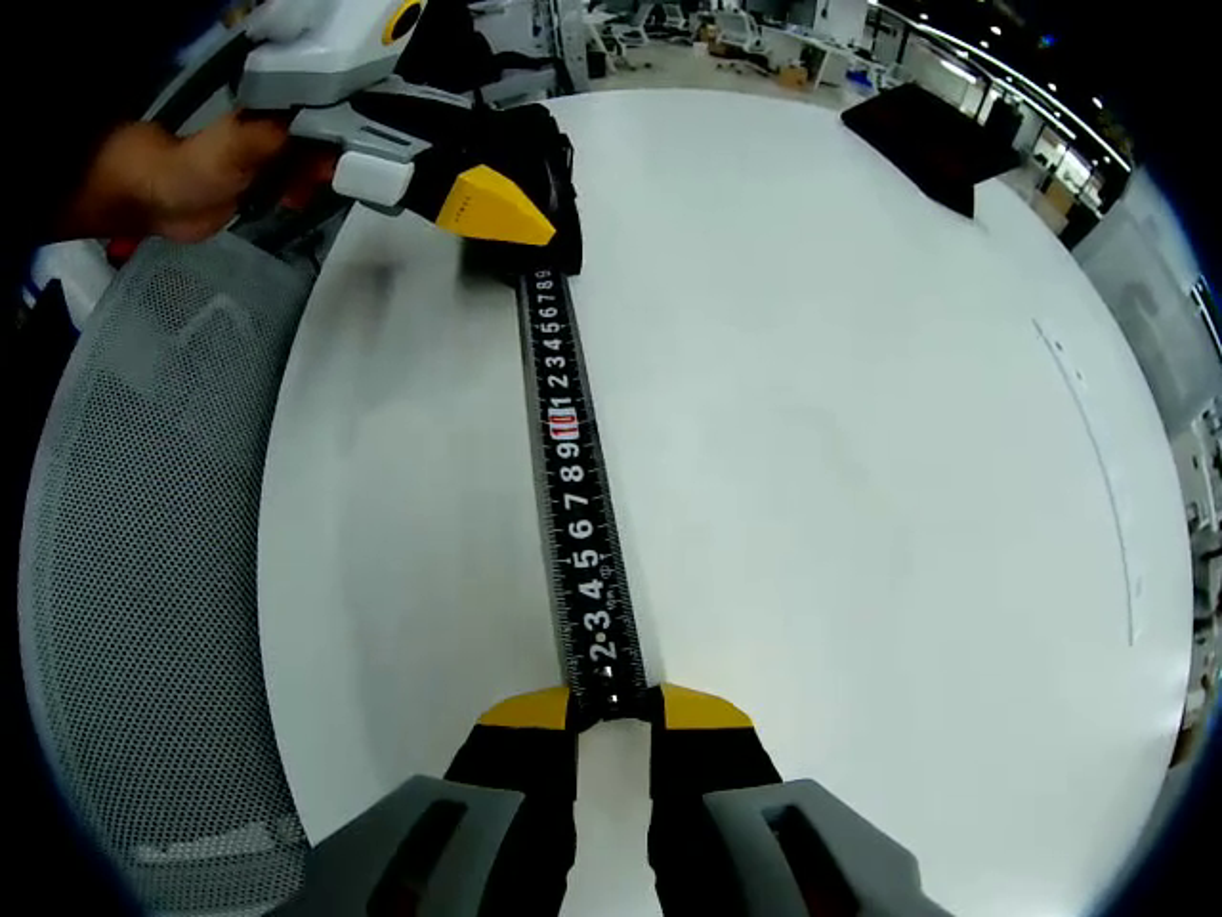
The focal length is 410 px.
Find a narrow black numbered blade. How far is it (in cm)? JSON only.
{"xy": [592, 602], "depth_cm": 11.4}
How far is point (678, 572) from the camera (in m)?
0.138
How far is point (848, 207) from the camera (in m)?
0.210
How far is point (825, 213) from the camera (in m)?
0.205
